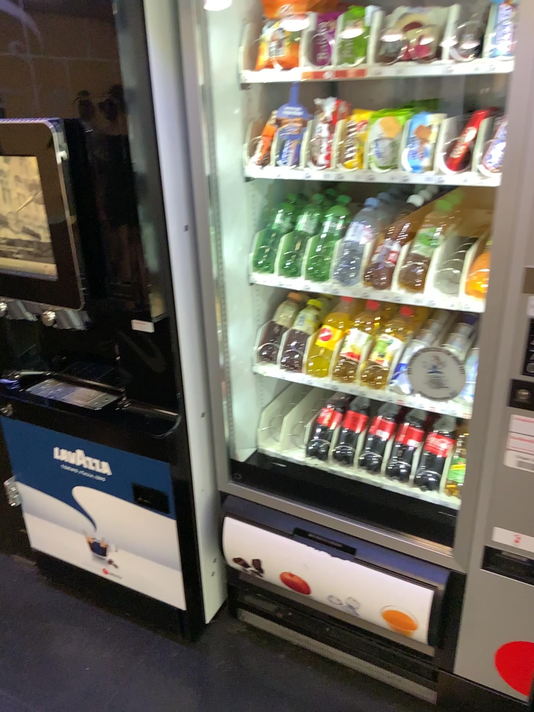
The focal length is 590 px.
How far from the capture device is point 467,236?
5.45 ft

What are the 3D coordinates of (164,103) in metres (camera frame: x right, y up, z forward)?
(-0.22, 0.53, 1.27)

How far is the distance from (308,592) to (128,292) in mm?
921

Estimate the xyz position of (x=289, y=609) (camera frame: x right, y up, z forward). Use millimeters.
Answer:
(70, -784, 1778)

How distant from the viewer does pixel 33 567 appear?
2135mm

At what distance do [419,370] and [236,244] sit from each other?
0.57 metres

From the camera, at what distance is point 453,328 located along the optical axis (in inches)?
61.4

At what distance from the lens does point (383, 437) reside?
1.71 metres

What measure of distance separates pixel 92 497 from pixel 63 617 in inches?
19.1

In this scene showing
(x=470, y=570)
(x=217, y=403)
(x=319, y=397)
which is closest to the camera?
(x=470, y=570)

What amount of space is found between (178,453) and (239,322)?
1.28ft

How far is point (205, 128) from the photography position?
1334 millimetres

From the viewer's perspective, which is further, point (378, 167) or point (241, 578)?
point (241, 578)

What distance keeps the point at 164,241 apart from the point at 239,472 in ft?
2.23

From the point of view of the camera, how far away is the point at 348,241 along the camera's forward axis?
1.49 metres

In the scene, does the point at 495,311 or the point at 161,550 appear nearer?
the point at 495,311

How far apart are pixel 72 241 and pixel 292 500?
0.86 metres

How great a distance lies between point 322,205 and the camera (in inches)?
62.6

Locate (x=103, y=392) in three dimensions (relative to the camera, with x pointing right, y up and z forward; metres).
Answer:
(-0.47, -0.13, 1.70)

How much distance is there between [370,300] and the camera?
62.6 inches

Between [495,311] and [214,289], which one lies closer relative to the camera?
[495,311]

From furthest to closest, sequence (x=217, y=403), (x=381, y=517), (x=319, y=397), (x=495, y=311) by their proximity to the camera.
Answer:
(x=319, y=397) → (x=217, y=403) → (x=381, y=517) → (x=495, y=311)

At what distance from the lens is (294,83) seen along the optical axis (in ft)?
5.20
